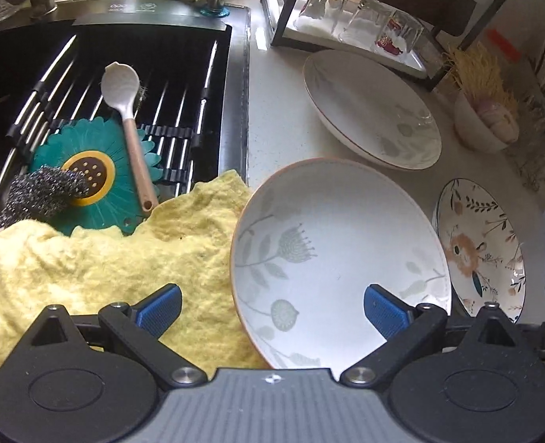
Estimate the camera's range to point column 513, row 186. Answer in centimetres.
40.8
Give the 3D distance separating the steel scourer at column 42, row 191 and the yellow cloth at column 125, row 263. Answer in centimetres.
15.0
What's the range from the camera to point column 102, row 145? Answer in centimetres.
30.3
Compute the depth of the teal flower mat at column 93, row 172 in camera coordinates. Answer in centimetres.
28.7
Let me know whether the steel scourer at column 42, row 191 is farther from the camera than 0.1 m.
Yep.
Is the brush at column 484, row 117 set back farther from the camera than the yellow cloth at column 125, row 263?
Yep.
